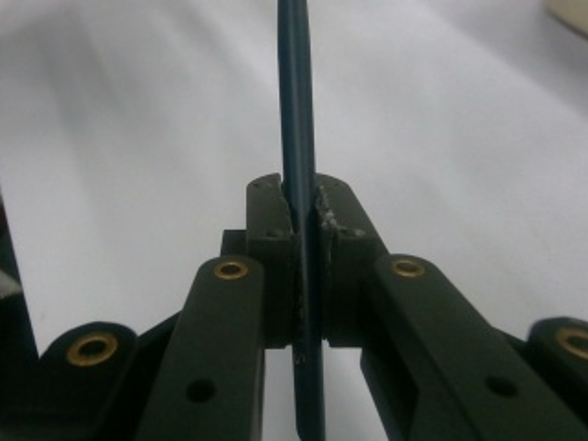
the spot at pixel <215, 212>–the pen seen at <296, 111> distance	10.7 centimeters
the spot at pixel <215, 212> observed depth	18.7 centimeters
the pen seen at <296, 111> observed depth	9.0 centimeters
